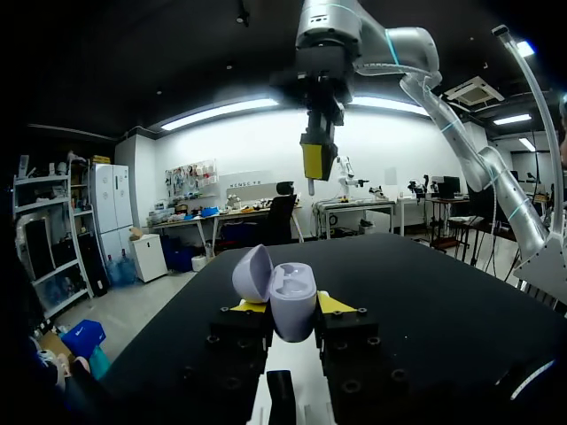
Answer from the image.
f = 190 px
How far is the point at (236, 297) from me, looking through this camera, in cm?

34.0 cm

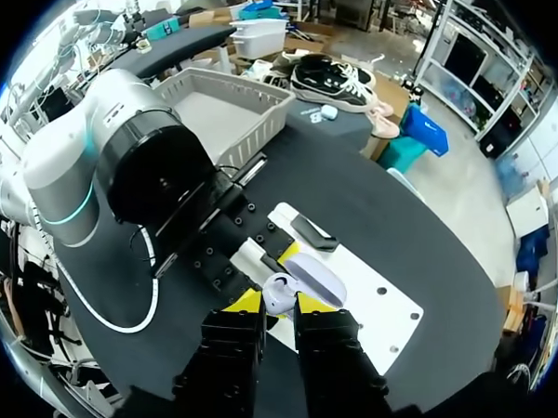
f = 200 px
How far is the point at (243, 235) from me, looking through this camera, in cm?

28.3 cm

